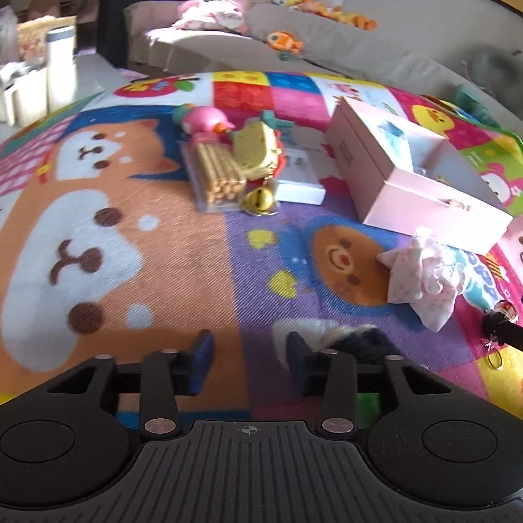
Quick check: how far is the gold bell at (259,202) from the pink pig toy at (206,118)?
12.6 centimeters
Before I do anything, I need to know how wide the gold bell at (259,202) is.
2.8 centimeters
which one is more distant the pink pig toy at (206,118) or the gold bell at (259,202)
the pink pig toy
